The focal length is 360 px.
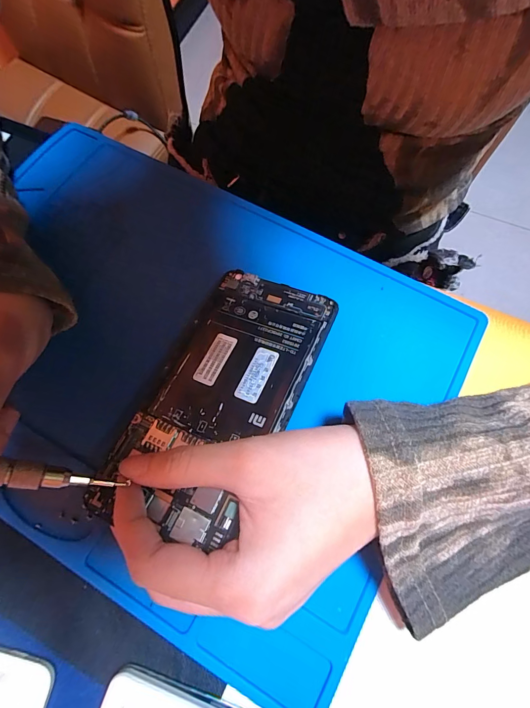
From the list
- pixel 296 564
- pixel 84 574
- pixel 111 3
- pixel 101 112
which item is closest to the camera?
pixel 296 564

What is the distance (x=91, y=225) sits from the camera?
23.5 centimetres

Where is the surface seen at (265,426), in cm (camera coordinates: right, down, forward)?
(0.0, 3.5, 17.1)

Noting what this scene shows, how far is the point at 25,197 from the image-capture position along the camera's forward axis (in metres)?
0.238

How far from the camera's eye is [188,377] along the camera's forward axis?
0.191 metres

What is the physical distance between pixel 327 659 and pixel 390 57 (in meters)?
0.309

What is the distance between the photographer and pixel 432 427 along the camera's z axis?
14.9 cm

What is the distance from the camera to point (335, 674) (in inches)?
6.32

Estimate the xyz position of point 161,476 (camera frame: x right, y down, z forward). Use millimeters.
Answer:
(-43, 51, 148)

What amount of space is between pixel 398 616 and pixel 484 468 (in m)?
0.088

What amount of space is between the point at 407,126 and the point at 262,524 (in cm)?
26.5

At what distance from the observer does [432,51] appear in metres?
0.188

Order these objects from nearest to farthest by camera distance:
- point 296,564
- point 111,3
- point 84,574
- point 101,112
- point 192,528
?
point 296,564, point 192,528, point 84,574, point 111,3, point 101,112

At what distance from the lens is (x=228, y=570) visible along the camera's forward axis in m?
0.123

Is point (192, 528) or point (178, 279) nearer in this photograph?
point (192, 528)

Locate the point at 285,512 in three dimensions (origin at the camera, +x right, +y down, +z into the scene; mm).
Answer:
(7, 59, 133)

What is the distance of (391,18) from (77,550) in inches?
11.28

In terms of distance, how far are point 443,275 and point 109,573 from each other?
1.400ft

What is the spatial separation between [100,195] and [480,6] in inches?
8.88

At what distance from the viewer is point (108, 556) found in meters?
0.176

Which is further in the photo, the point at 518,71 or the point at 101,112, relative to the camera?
the point at 101,112

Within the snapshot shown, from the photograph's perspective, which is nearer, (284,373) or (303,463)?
(303,463)

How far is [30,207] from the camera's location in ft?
0.776
